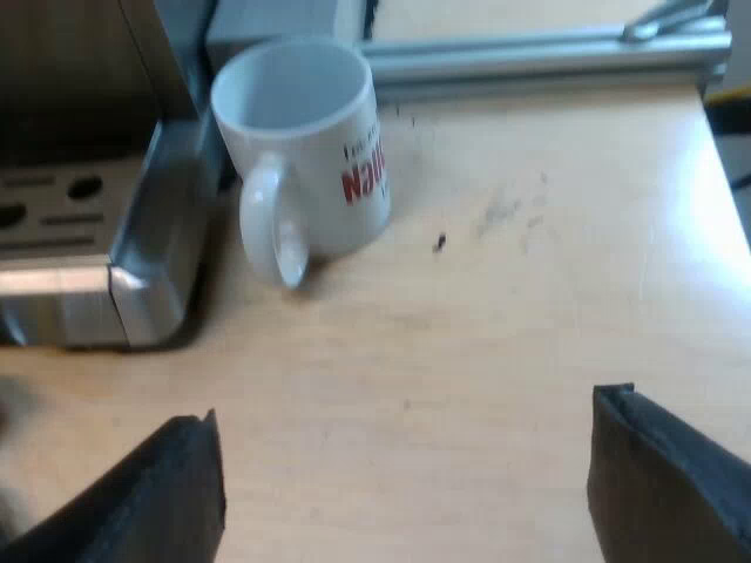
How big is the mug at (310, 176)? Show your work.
Actual span: about 11.6 cm
Edge pixels: (280, 42), (329, 255)
Apparent span = sqrt((329 - 280)^2 + (255 - 42)^2) = 219 px
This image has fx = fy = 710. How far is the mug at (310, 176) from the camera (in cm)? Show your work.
Distance from the camera = focal length * actual span / apparent span = 710 * 11.6 / 219 = 37.6 cm
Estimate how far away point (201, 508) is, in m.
0.105
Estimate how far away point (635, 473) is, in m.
0.097
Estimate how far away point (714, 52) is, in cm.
44.8
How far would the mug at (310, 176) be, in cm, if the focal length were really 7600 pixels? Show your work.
Distance from the camera = focal length * actual span / apparent span = 7600 * 11.6 / 219 = 402.6 cm
